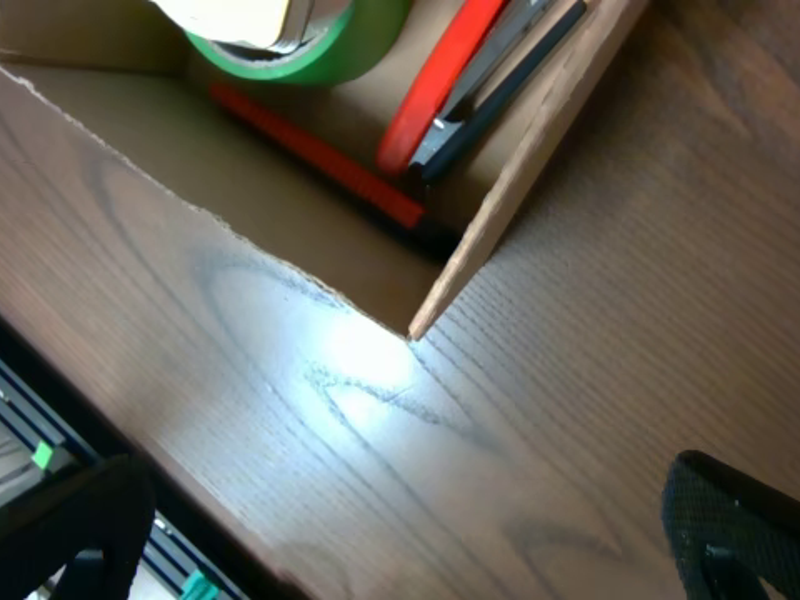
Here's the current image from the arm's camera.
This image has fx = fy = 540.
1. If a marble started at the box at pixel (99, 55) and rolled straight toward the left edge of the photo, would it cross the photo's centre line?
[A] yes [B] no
B
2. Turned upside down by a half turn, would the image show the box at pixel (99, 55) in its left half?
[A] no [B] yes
A
